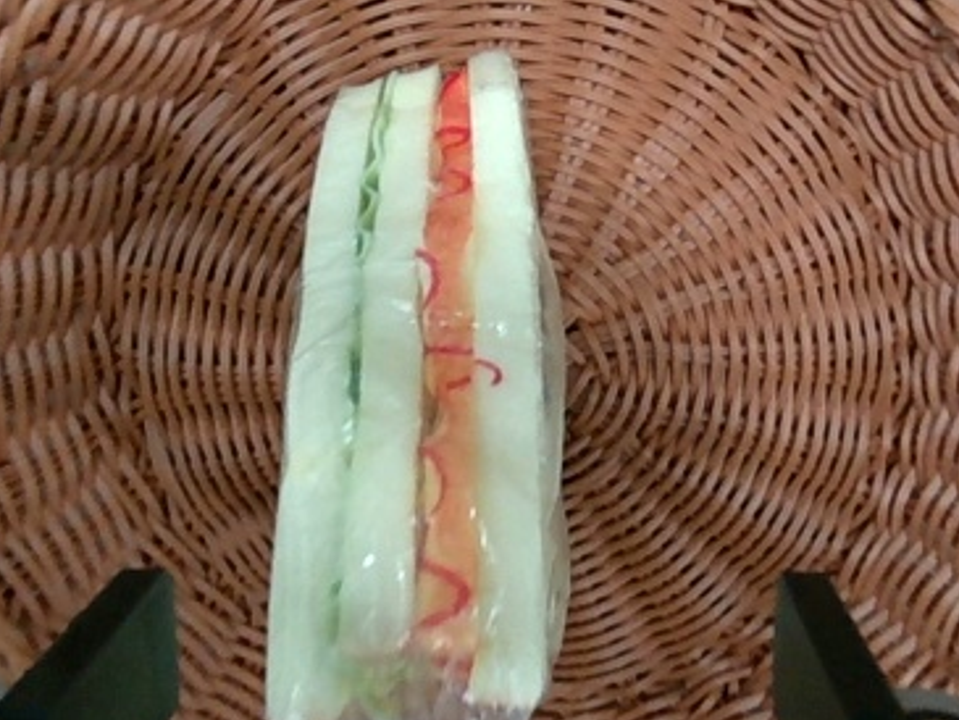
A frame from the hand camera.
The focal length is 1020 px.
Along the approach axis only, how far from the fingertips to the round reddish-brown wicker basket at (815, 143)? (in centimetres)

11.9 cm

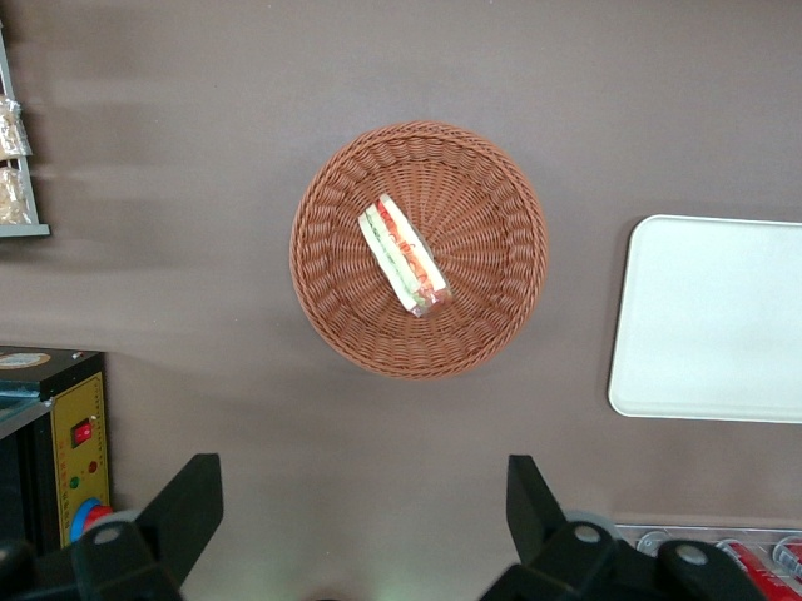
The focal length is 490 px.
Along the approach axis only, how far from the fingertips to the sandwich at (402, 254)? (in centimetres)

36.5 cm

